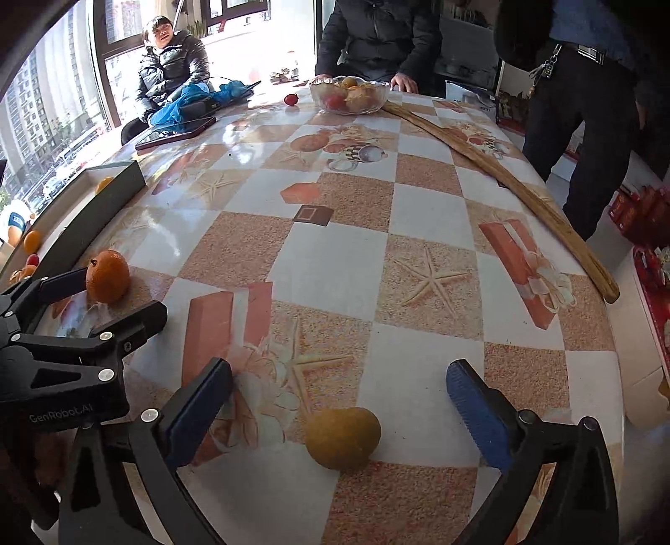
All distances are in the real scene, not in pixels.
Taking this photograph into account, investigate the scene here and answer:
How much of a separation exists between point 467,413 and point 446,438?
18mm

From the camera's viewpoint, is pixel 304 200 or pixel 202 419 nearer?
pixel 202 419

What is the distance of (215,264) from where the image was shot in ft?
0.494

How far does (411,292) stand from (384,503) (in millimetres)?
107

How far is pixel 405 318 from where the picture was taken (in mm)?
129

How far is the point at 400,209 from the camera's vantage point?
0.181 m

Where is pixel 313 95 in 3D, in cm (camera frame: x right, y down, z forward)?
(-3.7, -28.9, 31.1)

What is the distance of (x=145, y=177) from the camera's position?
0.236m

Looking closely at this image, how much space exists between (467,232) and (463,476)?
15.5 cm

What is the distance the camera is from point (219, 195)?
0.642 ft

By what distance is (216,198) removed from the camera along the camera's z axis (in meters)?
0.193

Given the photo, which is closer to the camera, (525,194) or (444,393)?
(444,393)

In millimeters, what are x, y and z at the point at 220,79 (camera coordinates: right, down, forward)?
(-762, -1346, 1141)

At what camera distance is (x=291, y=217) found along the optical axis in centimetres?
17.5

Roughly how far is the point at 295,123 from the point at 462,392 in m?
0.353

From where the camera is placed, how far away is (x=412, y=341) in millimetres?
122

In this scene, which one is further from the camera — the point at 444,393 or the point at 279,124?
the point at 279,124

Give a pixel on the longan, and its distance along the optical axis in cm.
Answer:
(342, 438), 7.9 cm
